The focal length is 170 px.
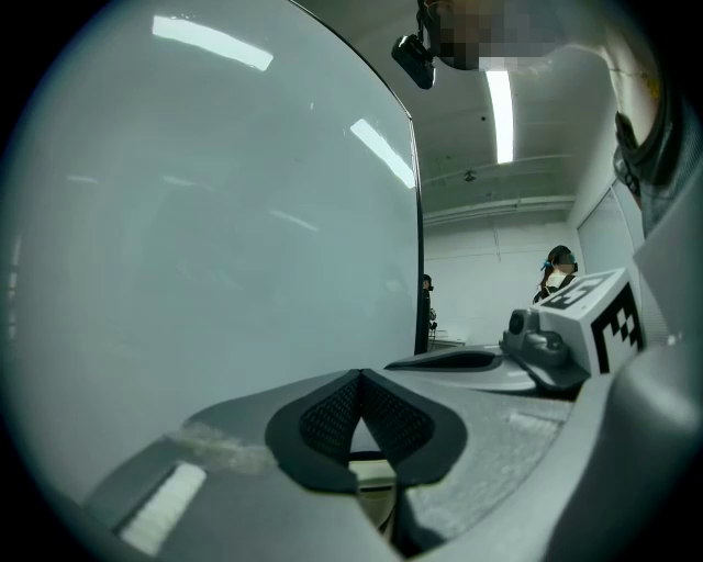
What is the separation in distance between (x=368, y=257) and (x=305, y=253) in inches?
3.19

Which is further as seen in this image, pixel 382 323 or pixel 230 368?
pixel 382 323

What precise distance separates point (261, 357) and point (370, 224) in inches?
7.03

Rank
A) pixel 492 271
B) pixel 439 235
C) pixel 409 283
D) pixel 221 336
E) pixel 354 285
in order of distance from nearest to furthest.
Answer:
1. pixel 221 336
2. pixel 354 285
3. pixel 409 283
4. pixel 492 271
5. pixel 439 235

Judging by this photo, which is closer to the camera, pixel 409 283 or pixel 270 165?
pixel 270 165

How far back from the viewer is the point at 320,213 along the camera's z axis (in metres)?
0.146

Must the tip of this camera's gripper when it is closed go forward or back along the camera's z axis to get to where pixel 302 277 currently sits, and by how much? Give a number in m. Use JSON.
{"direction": "forward", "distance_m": 0.026}

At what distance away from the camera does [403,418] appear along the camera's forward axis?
0.200 feet

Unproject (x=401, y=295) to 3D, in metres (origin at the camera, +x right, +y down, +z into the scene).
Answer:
(0.073, 0.020, 0.244)

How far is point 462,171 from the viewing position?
2396mm

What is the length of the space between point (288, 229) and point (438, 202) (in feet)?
12.794

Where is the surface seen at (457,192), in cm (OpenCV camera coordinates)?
(209.2, -180.7, 277.2)

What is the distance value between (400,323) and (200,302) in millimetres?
237

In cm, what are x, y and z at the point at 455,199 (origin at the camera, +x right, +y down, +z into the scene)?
(210.6, -172.2, 290.1)

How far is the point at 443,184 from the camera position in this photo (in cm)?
277.5

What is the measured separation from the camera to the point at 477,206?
2.743m

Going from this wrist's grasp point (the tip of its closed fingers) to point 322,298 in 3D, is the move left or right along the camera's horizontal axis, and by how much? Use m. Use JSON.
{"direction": "left", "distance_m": 0.036}

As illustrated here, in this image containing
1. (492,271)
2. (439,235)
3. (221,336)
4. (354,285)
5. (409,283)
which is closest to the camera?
(221,336)

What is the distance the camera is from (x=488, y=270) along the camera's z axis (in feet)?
8.839

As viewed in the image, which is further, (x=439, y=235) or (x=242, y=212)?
(x=439, y=235)

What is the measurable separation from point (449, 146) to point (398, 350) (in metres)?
3.454

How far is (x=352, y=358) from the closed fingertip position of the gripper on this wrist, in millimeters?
75

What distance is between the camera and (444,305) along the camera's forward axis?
3.065 meters

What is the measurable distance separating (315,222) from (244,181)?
2.66 inches

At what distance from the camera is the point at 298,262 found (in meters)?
0.133

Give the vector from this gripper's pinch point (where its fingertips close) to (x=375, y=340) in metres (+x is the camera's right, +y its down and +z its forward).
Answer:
(0.020, 0.021, 0.093)

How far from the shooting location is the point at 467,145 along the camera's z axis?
6.508 feet
